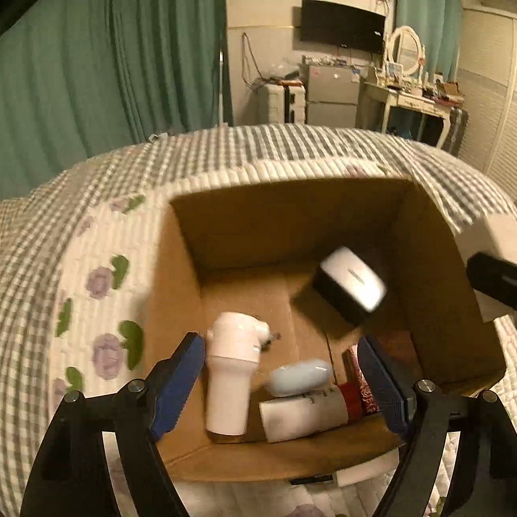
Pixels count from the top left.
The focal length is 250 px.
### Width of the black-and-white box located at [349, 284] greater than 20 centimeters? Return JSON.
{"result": false}

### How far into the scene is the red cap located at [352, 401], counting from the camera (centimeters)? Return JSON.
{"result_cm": 16.2}

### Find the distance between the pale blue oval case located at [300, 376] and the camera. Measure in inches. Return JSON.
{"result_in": 6.5}

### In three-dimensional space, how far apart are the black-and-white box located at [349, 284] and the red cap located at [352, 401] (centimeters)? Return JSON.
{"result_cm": 10.0}

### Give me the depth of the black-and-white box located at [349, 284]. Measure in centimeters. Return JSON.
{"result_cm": 21.0}

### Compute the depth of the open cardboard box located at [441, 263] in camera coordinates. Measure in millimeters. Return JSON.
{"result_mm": 171}

